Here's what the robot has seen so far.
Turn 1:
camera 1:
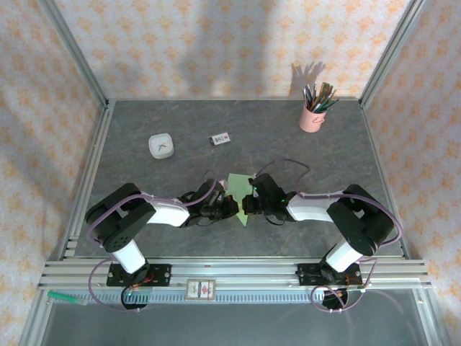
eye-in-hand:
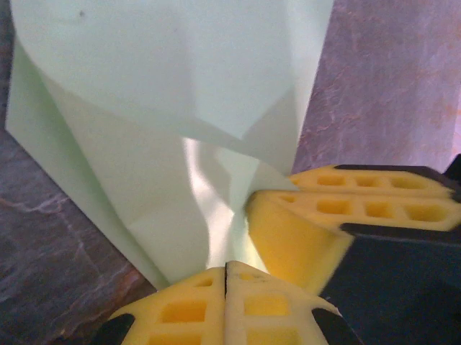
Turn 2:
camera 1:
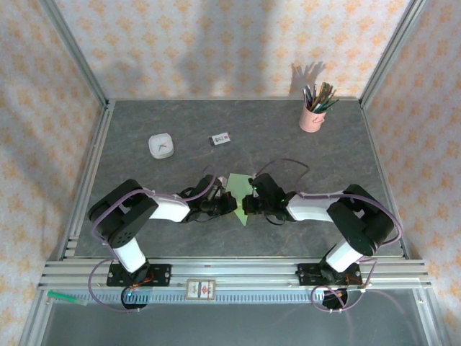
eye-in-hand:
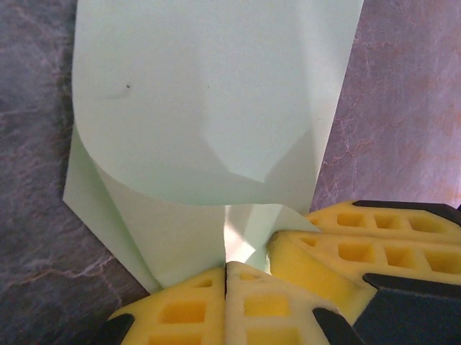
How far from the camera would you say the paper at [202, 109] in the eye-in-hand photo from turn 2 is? 0.082 m
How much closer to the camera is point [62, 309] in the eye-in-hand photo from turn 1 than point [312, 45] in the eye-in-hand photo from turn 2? 0.051 m
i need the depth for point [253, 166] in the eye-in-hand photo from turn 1 0.100 m
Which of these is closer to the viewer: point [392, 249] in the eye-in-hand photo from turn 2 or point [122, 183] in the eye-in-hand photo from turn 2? point [122, 183] in the eye-in-hand photo from turn 2
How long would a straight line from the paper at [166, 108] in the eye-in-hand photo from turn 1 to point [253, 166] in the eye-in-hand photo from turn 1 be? 0.037 m
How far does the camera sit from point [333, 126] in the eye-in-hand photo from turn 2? 0.139 m
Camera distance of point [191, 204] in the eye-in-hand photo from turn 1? 0.084 m
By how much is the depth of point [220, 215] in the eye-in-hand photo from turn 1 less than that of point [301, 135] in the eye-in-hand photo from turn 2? 0.026 m
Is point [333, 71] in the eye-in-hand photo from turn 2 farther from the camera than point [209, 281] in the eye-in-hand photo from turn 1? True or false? true
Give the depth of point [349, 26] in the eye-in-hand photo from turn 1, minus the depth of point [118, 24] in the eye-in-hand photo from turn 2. 0.088 m
